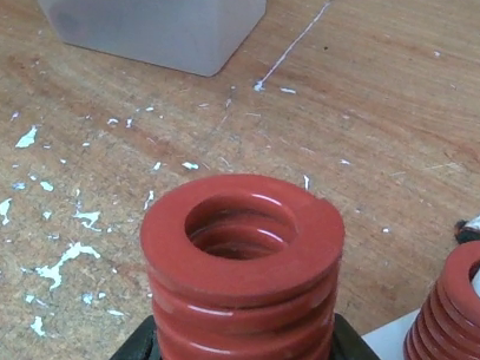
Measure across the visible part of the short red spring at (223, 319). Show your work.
Real size ≈ 2.7 cm
Opposite edges: (156, 319), (333, 319)
Apparent size = 333 − 156 = 177 px
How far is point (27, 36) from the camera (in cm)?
34.4
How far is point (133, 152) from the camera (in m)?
0.26
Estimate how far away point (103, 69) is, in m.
0.31
